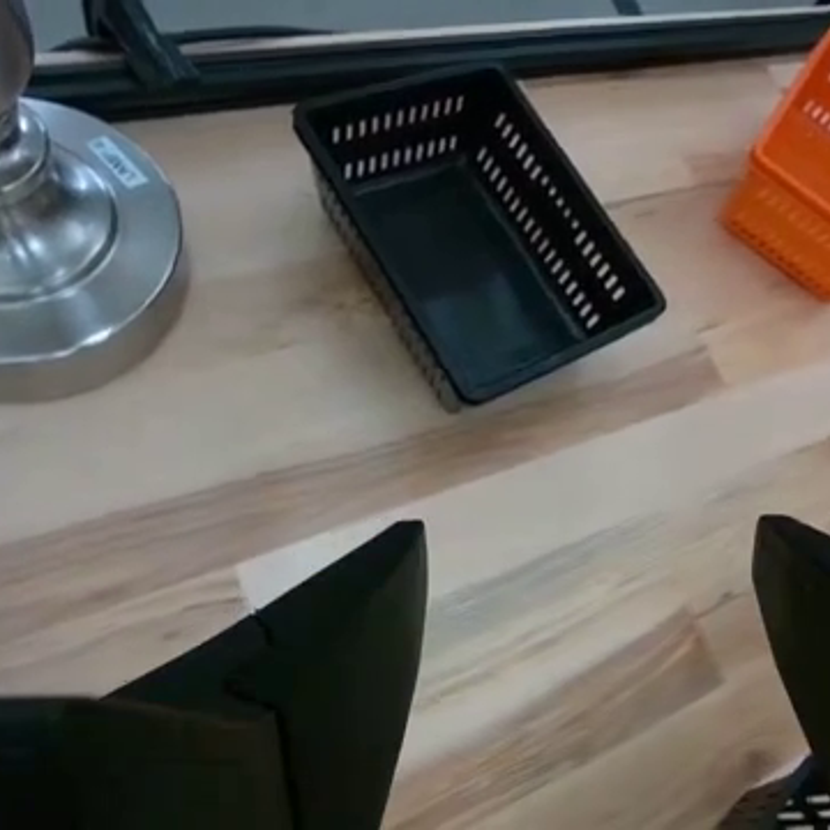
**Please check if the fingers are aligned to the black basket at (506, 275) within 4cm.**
Yes

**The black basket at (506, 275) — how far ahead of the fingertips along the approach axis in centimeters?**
30.0cm

